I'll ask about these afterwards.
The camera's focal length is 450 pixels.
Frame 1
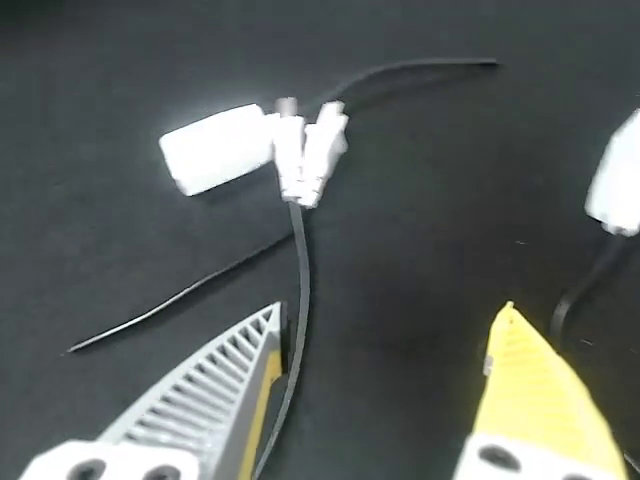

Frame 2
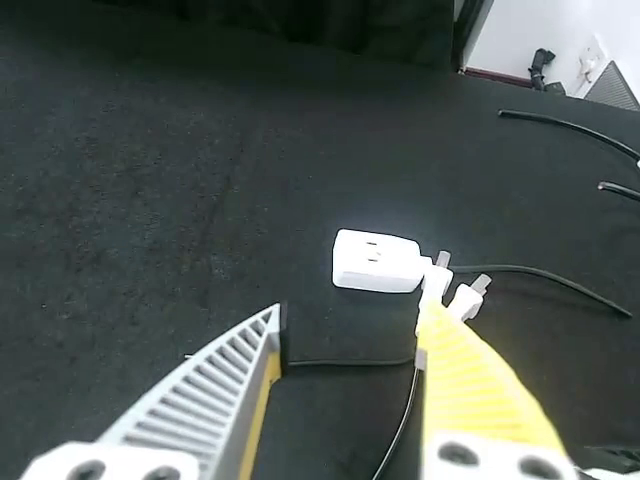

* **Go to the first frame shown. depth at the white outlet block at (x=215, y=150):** 0.219 m
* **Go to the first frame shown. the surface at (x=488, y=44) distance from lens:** 0.244 m
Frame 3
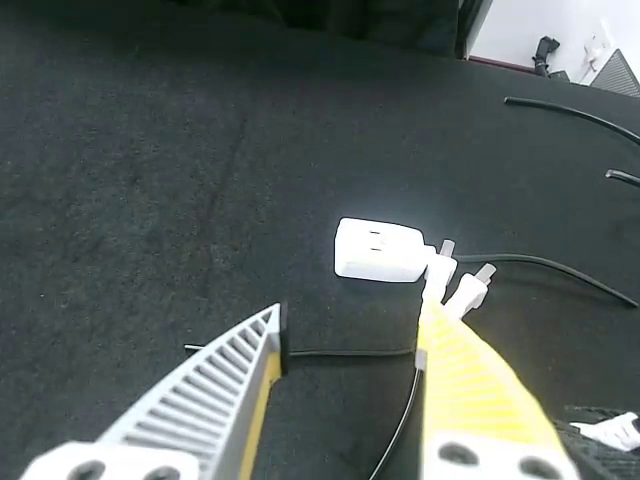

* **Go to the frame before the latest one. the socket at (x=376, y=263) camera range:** 0.251 m
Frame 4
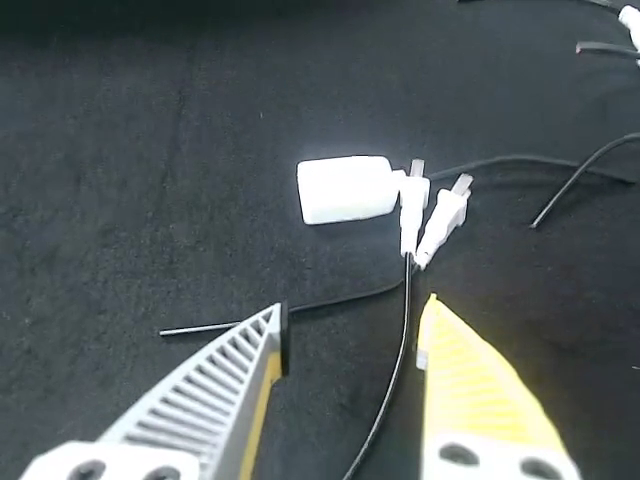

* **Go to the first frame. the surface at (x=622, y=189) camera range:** 0.192 m
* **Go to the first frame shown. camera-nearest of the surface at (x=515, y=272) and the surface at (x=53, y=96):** The surface at (x=515, y=272)
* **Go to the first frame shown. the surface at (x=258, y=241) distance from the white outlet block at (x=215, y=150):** 0.049 m
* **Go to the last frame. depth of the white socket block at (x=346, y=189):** 0.228 m
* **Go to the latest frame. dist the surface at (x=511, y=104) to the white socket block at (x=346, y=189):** 0.134 m
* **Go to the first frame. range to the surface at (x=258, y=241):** 0.215 m
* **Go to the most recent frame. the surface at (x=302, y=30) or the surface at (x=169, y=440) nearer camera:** The surface at (x=169, y=440)
